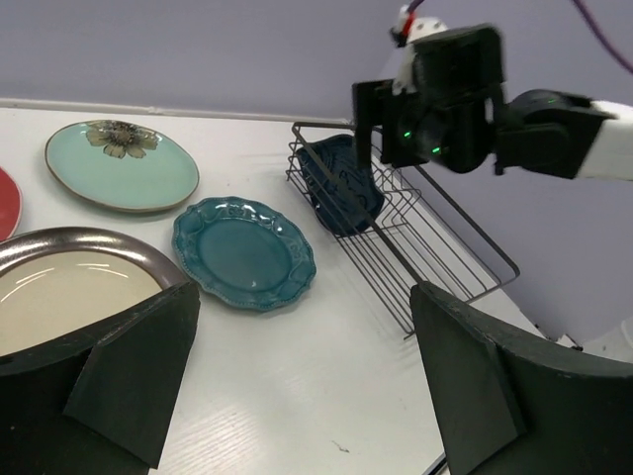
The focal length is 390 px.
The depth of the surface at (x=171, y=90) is 0.716 m.
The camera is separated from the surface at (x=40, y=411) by 0.066 m.
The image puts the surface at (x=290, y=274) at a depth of 0.554 m.
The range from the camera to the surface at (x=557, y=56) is 0.712 m.
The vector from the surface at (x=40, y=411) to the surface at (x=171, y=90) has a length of 0.757 m.
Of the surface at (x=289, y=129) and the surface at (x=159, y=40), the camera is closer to the surface at (x=159, y=40).
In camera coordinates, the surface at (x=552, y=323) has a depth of 0.794 m.
